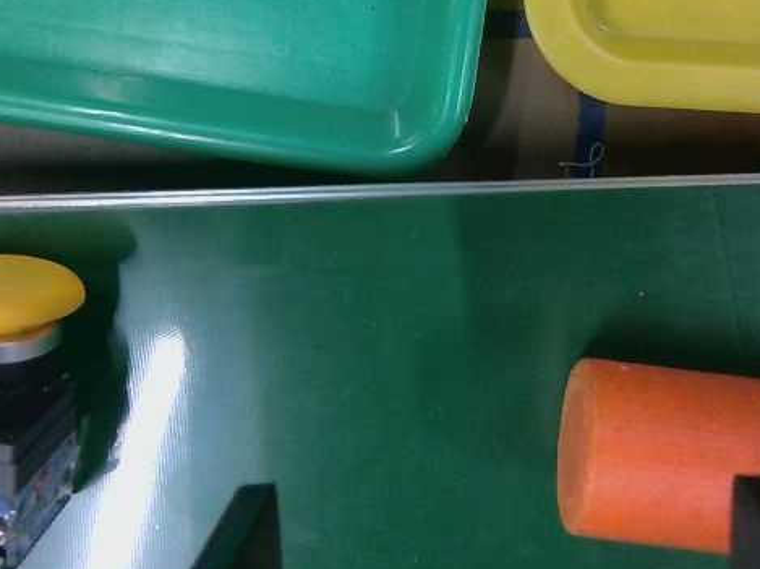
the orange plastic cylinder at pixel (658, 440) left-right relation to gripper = right
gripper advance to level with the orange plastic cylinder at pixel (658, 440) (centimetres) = 3
